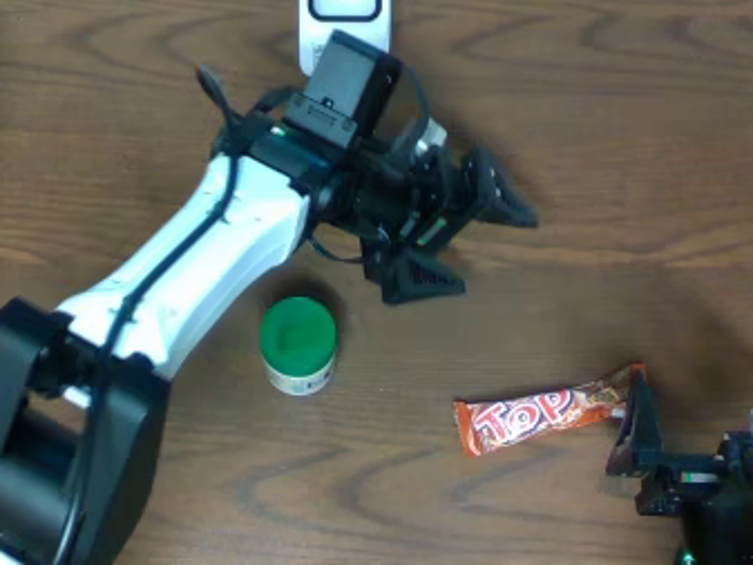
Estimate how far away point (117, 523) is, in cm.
52.2
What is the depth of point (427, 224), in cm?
72.4
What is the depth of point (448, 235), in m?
0.732
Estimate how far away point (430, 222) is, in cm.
72.2
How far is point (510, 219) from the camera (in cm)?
73.4
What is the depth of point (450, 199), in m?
0.714
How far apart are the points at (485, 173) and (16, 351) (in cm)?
37.9
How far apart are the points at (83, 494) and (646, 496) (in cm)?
42.1
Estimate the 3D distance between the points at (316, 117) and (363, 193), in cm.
6.8
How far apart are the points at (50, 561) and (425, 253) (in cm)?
36.4
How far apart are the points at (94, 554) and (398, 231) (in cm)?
33.8
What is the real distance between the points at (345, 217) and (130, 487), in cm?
29.7
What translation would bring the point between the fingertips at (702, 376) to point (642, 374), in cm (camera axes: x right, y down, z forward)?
-4.9, -0.2, -1.1
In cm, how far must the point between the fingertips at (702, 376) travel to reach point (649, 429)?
8.4
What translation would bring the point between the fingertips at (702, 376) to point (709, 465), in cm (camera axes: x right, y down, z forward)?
-2.1, 5.7, -6.6
